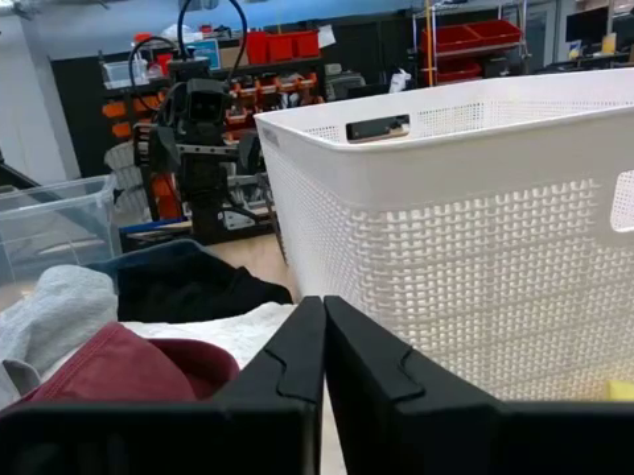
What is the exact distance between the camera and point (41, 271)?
20.92 inches

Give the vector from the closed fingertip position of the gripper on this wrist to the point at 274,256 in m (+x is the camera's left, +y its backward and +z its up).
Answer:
(0.069, -0.559, -0.011)

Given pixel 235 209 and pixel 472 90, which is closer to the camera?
pixel 472 90

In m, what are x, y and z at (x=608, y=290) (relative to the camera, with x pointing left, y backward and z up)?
(-0.130, -0.203, -0.024)

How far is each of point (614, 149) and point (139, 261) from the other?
1.690 ft

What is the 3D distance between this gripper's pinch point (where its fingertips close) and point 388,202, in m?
0.069

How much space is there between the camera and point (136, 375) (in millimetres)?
200

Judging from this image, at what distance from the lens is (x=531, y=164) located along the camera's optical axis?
16.9 centimetres

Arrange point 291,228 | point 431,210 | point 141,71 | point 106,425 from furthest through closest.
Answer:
1. point 141,71
2. point 291,228
3. point 431,210
4. point 106,425

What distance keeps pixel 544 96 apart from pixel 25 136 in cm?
541.4

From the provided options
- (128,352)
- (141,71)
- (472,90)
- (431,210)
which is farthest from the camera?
(141,71)

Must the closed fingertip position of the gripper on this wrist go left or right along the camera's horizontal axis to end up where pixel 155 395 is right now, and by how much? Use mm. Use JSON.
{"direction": "left", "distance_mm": 80}

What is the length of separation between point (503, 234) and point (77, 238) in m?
0.527

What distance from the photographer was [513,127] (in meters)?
0.162

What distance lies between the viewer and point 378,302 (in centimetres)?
18.4

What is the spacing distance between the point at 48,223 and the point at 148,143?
0.538 feet

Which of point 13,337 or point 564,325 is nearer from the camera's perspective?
point 564,325

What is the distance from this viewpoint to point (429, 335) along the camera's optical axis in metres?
0.192

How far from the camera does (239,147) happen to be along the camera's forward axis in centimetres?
56.1

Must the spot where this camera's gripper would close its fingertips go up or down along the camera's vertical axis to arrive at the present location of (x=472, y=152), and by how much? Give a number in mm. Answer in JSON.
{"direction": "up", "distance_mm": 50}

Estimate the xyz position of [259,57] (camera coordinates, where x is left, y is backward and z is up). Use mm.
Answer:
(324, -2345, 1000)

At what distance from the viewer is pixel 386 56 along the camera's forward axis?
5130 mm

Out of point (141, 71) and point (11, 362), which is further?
point (141, 71)

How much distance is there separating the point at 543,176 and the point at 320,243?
123 mm

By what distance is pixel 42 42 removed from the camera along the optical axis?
170.48 inches

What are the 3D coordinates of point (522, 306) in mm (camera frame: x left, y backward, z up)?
(-90, -197, -31)

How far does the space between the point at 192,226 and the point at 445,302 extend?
0.678 m
